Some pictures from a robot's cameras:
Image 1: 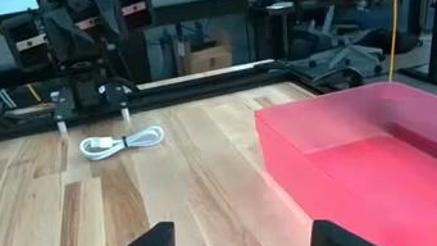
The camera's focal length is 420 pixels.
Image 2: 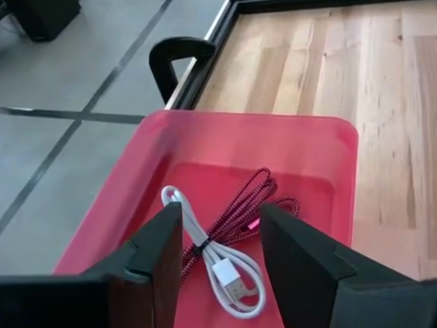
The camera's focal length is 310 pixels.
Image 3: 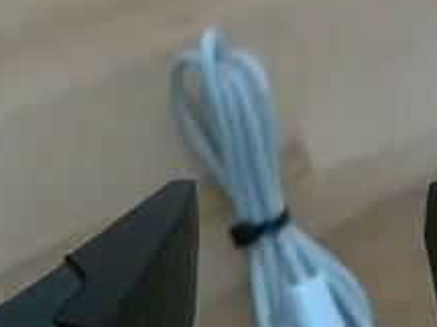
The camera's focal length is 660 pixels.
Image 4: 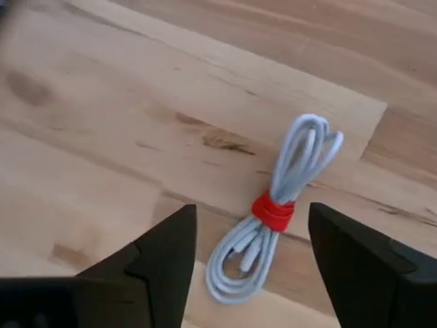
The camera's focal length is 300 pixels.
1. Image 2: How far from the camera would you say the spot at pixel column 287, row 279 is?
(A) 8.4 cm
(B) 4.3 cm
A
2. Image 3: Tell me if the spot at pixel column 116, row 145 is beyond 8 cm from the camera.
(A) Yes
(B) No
A
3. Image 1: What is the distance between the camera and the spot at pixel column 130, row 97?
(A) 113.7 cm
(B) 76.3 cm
B
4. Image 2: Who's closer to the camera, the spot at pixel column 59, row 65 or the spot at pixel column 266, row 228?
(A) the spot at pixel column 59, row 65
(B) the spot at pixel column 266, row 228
B
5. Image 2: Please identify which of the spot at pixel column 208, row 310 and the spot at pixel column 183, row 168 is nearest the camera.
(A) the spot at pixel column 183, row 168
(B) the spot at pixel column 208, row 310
B
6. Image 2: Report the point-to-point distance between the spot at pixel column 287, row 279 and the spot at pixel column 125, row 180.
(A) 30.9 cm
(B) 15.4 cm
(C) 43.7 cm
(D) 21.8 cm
D
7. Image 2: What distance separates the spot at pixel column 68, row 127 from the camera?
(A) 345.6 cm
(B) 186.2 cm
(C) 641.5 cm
B
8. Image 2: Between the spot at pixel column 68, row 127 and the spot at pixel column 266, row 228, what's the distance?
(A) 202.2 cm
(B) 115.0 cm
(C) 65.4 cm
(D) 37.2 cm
A
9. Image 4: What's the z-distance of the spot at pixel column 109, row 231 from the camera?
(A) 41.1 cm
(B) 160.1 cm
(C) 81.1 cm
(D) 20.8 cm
D
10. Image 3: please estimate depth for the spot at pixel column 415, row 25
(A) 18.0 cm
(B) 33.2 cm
A
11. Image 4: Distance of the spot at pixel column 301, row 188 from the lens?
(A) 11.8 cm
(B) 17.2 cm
B
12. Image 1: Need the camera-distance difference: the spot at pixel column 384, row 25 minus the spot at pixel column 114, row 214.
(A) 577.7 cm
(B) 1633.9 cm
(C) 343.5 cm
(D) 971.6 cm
C
